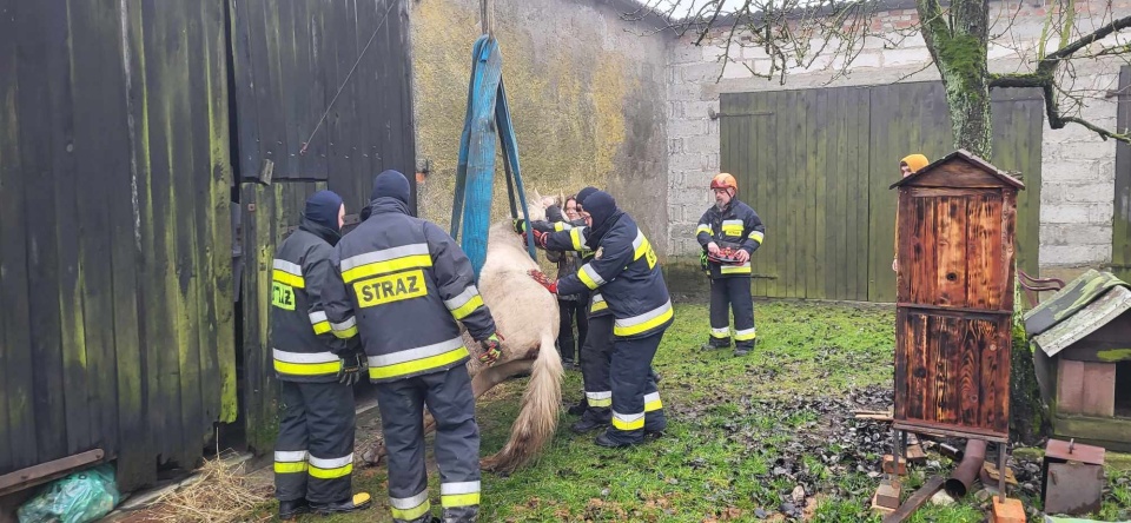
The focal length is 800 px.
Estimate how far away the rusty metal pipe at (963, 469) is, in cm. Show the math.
Edges: (982, 440), (951, 497)
Real size ≈ 34.3 cm
Size in pixels = √((982 - 951)² + (497 - 440)²) = 65 px
Depth = focal length · real size / size in pixels = 800 · 34.3 / 65 = 422.2 cm
